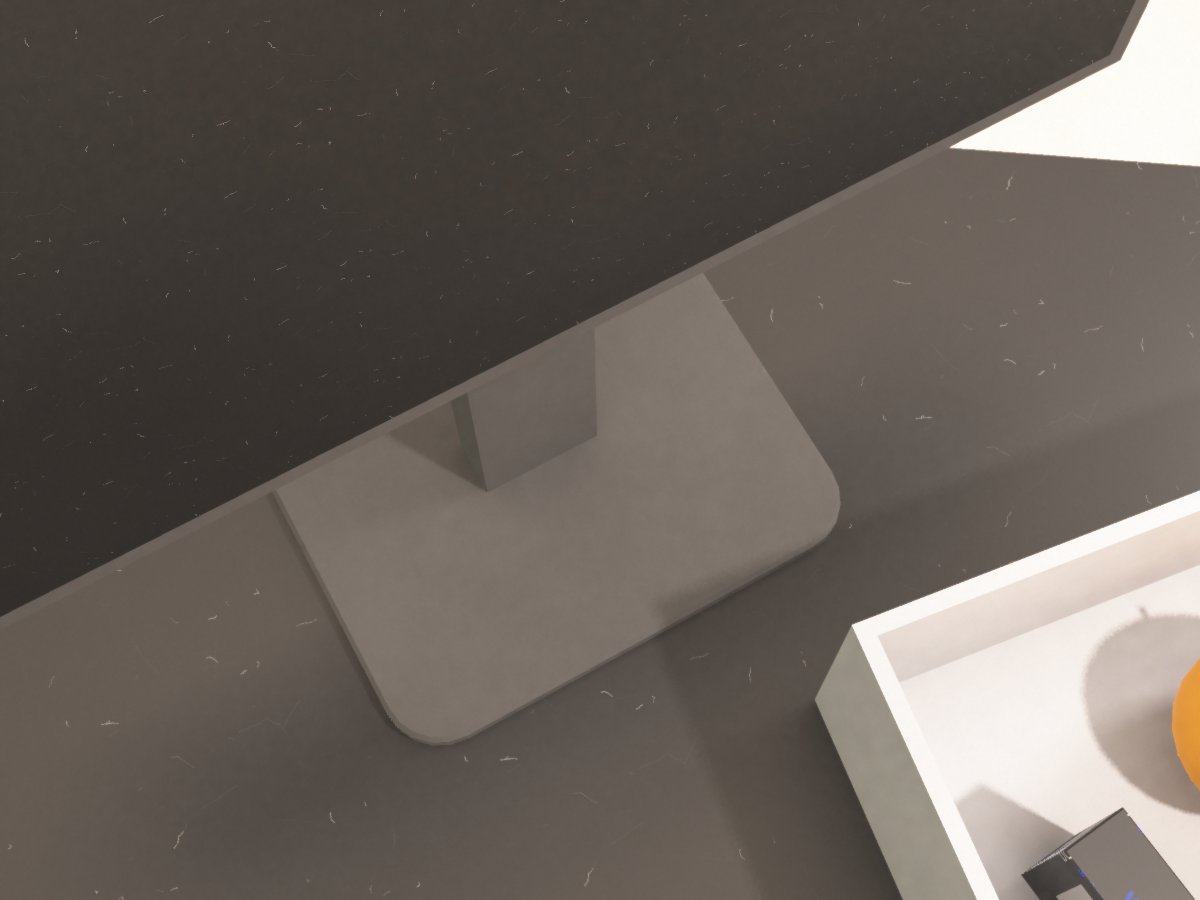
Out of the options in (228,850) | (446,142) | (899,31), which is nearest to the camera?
(446,142)

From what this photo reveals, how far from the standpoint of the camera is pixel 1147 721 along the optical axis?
714 mm

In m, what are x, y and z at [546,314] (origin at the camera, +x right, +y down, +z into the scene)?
(-0.019, -0.047, 0.592)

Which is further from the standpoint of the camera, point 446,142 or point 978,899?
point 978,899

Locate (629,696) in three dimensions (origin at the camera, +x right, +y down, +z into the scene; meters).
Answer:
(0.013, 0.105, 0.722)

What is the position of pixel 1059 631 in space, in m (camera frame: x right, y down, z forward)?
(0.197, 0.078, 0.728)

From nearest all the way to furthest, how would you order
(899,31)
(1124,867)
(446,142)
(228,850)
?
1. (446,142)
2. (899,31)
3. (1124,867)
4. (228,850)

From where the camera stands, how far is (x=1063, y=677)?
72.1 cm

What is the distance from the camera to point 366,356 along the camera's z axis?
54.8 cm

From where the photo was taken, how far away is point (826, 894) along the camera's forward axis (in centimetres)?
69.2

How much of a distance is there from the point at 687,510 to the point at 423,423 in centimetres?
12.4

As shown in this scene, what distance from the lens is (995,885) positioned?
69.0 centimetres

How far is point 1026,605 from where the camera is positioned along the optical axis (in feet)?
2.189

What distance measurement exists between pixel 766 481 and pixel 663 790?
0.142 metres

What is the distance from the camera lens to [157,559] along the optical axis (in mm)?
746

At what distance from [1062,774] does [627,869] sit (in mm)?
185

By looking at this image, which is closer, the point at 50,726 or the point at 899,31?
the point at 899,31

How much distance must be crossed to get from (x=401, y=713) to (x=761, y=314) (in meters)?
0.246

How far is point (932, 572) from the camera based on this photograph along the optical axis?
0.741 m

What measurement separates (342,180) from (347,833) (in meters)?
0.342

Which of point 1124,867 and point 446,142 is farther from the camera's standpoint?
point 1124,867

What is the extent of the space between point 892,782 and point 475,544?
21.0 cm

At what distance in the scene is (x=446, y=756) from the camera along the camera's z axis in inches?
28.08
